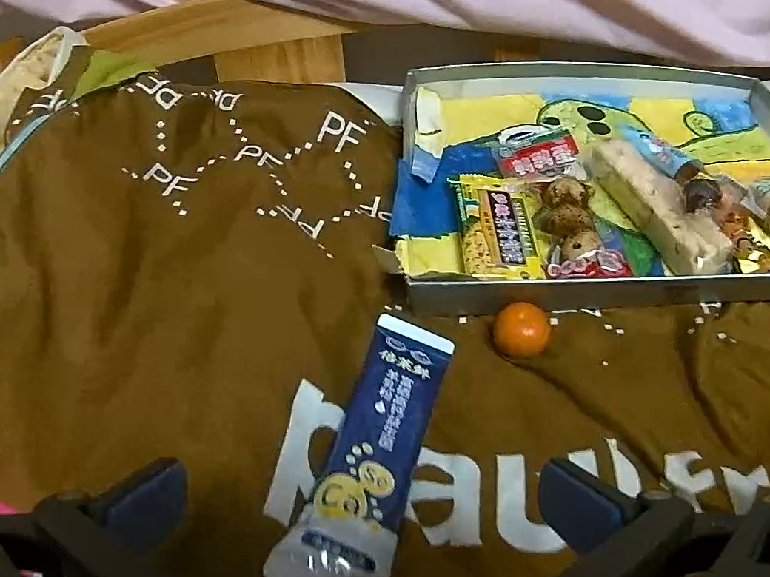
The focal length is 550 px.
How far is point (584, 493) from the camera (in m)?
0.110
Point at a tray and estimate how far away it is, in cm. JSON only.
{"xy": [439, 295], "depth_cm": 32.1}
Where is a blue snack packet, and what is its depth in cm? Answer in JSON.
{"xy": [336, 555], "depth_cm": 18.5}
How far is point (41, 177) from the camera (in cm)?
25.4
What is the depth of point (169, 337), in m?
0.251
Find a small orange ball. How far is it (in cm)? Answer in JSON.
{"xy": [521, 332], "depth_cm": 30.3}
